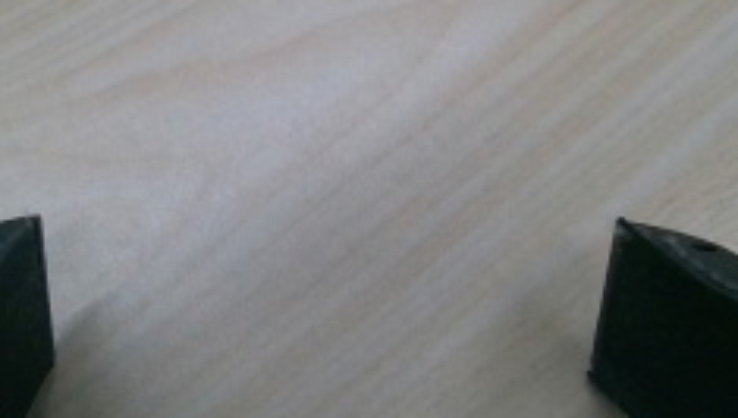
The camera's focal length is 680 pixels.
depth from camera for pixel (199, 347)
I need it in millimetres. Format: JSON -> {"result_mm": 102}
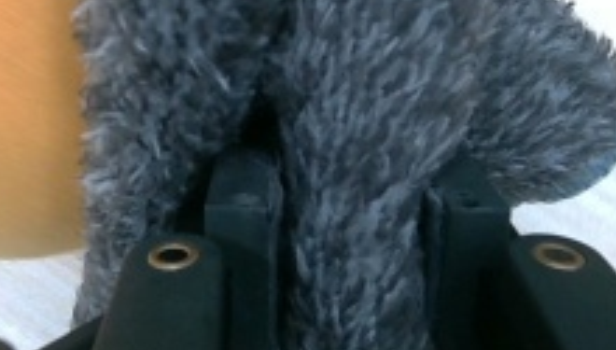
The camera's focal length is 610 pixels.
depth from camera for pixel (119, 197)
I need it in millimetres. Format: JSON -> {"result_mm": 85}
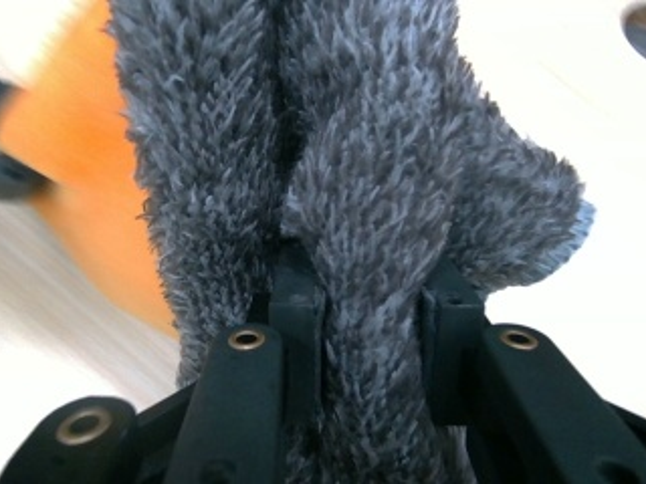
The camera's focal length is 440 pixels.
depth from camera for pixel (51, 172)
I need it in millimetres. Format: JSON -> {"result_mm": 118}
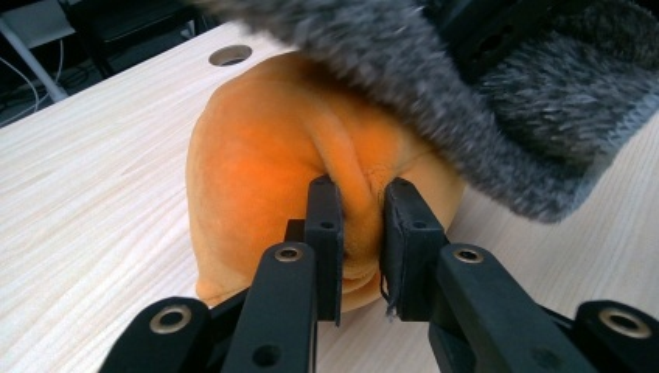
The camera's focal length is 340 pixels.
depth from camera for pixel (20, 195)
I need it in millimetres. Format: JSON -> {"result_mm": 257}
